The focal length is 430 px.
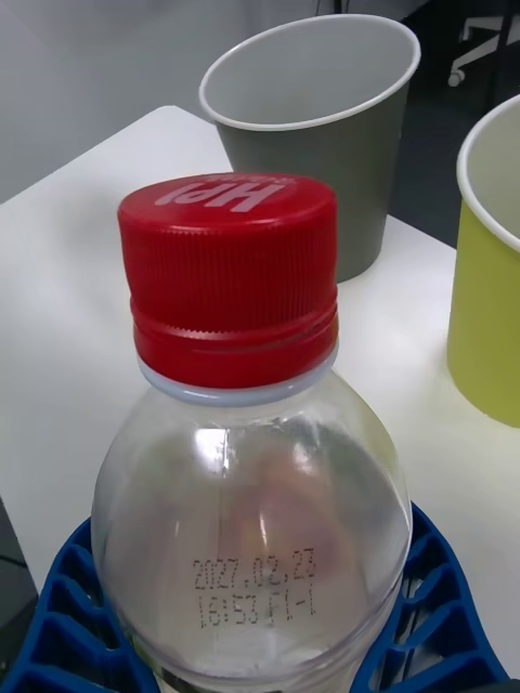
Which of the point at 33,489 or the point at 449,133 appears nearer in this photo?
the point at 33,489

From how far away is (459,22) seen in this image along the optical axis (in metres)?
2.327

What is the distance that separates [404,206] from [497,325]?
1512mm

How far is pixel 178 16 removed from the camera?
68.42 inches

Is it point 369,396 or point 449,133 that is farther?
point 449,133

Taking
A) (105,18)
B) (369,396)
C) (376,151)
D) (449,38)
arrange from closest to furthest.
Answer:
1. (376,151)
2. (369,396)
3. (105,18)
4. (449,38)

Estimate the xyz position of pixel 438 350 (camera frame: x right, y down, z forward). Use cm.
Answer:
(20.3, 0.0, 47.1)

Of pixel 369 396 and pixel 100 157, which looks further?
pixel 100 157

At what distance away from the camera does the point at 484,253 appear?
273 millimetres

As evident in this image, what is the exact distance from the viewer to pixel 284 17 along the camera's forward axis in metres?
2.052

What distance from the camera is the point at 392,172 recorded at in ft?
1.498

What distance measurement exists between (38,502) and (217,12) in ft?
7.007

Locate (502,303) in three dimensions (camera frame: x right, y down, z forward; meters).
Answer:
(0.167, -0.031, 0.286)

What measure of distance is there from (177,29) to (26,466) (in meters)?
1.951

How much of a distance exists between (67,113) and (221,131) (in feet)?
5.231

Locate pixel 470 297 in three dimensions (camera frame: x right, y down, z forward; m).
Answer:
(0.165, -0.041, 0.325)

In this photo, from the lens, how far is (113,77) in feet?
5.552

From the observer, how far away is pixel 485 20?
7.132 ft

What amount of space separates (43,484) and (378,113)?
50.3cm

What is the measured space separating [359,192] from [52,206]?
63.7cm

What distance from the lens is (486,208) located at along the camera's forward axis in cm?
35.4

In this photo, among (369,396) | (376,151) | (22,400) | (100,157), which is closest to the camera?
(376,151)

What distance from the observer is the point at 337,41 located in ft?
1.506
